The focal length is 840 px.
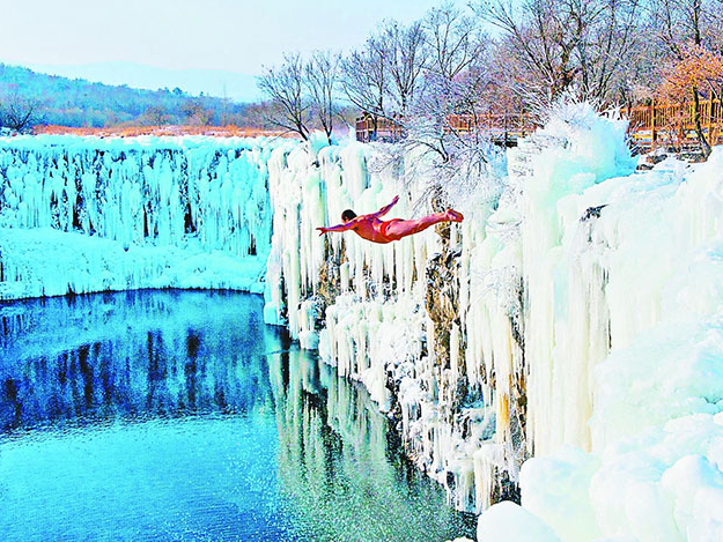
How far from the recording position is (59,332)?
21433mm

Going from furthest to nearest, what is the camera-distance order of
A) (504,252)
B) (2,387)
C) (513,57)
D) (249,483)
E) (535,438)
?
(513,57) > (2,387) > (249,483) > (504,252) > (535,438)

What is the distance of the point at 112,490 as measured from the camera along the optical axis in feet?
38.8

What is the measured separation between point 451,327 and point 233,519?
4057 mm

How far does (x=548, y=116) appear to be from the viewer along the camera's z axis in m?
11.6

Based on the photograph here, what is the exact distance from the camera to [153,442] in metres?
13.8

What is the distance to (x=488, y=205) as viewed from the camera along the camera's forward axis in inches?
429

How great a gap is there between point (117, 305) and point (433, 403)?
47.5 feet

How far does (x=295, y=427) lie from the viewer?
1444cm

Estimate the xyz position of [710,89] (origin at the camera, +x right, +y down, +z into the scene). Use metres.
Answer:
(5.63, -2.93, 13.45)

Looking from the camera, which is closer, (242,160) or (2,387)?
(2,387)

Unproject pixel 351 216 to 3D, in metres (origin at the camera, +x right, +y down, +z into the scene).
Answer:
(-0.12, -0.64, 9.92)

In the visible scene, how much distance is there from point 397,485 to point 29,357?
10915 mm

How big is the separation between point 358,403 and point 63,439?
5.10 meters

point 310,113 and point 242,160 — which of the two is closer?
point 242,160

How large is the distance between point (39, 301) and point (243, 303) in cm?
629

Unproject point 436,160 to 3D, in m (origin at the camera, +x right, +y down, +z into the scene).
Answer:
(1.19, -1.76, 13.30)

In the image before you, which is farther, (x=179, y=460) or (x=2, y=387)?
(x=2, y=387)

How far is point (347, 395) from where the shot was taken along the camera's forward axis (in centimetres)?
1597

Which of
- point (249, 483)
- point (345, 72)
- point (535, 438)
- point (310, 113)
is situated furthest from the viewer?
point (310, 113)

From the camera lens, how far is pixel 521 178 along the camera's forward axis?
10.1 meters

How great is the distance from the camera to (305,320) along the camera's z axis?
63.8ft

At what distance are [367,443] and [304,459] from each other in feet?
3.72
